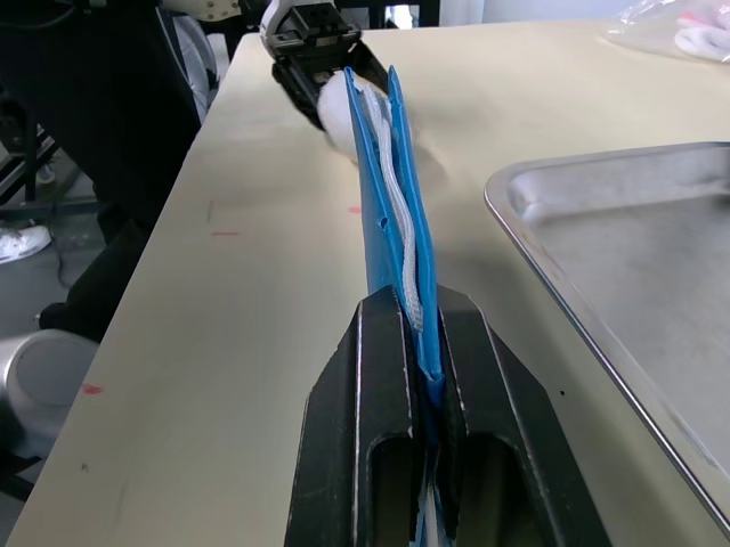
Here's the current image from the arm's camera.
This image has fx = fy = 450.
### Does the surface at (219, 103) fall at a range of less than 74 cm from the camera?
yes

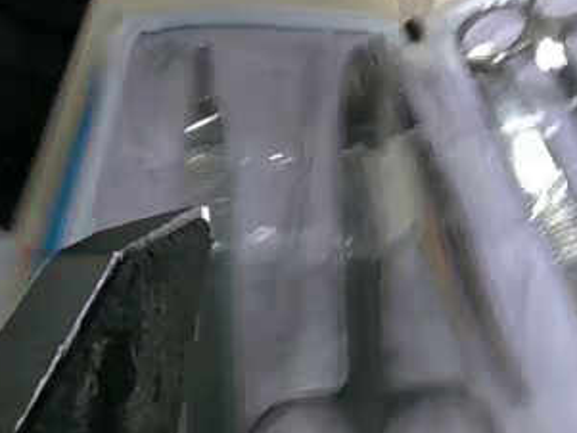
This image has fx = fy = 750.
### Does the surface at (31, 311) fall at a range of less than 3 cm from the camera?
no

